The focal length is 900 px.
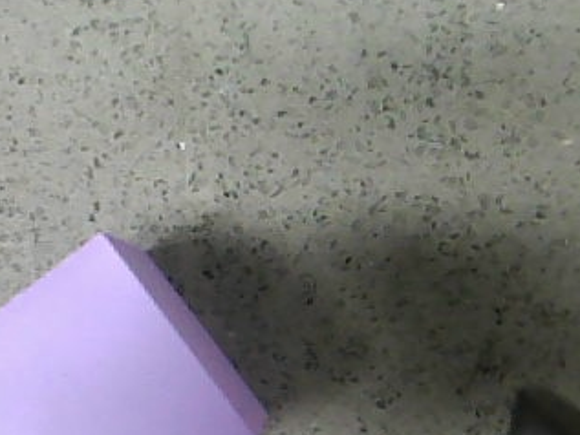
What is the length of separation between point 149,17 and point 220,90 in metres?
0.032

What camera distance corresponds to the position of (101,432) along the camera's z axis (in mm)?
196

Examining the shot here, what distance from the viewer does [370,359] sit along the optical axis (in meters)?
0.258

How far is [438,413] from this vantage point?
0.842 ft

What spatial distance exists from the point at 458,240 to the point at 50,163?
0.399 feet

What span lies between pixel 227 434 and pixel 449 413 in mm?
84

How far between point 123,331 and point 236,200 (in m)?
0.075

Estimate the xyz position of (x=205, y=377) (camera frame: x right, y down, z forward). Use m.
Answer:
(-0.019, 0.035, 0.198)

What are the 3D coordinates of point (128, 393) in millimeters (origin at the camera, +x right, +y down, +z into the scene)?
(-36, 39, 197)

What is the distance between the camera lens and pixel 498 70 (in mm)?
267

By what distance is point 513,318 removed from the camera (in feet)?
0.851

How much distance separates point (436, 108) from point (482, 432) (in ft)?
0.304

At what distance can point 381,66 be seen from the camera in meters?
0.268

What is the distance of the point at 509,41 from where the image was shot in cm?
26.8

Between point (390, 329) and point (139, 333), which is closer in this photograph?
point (139, 333)

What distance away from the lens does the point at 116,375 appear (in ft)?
0.648

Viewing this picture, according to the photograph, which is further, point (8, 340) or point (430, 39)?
point (430, 39)

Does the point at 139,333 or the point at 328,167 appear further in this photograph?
the point at 328,167

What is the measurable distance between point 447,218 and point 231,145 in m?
0.066

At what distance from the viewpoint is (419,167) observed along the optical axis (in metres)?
0.264

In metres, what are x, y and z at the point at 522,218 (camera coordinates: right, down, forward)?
(0.066, 0.000, 0.262)
